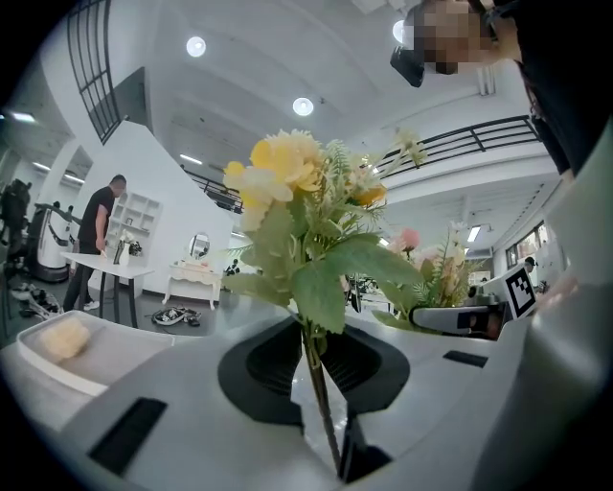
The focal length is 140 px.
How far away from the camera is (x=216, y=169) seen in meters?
6.133

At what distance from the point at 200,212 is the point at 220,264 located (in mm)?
1249

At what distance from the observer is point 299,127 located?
4108 millimetres

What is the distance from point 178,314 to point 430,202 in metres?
4.345

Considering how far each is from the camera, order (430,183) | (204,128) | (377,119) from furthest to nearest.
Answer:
(204,128), (377,119), (430,183)

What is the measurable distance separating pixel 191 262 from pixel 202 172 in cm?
653.2

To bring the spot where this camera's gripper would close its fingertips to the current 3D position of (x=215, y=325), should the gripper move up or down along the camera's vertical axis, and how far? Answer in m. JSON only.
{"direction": "down", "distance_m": 1.142}

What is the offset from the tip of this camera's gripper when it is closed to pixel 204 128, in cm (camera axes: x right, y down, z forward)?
(-397.0, -451.8, 387.6)

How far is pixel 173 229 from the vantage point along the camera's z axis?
2303mm

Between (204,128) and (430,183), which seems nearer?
(430,183)

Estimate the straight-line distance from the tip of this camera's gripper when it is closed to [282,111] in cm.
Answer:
560.5

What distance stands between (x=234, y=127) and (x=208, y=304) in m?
5.837

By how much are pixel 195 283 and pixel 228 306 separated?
0.929 meters

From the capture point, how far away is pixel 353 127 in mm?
3696

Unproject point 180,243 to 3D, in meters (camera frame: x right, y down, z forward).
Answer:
(-2.582, -0.028, 2.402)

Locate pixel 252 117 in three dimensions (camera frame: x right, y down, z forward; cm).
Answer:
(-186.5, -433.2, 381.7)

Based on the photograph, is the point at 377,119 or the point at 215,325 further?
the point at 377,119

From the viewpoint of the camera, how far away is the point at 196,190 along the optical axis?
2654 millimetres

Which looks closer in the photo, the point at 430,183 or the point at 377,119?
the point at 430,183

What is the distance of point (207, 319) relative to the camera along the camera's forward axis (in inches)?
73.11

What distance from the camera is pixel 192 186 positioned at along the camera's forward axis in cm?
258.0

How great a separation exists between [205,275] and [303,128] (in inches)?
203.88

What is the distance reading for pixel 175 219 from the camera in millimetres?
2338

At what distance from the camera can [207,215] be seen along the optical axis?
287.9 cm

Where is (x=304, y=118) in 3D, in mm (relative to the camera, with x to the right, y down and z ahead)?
(-98, -4046, 3778)

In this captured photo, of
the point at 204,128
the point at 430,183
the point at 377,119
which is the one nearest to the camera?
the point at 430,183

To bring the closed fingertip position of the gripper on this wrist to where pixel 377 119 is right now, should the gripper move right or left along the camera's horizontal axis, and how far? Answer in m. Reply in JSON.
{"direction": "right", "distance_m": 2.040}
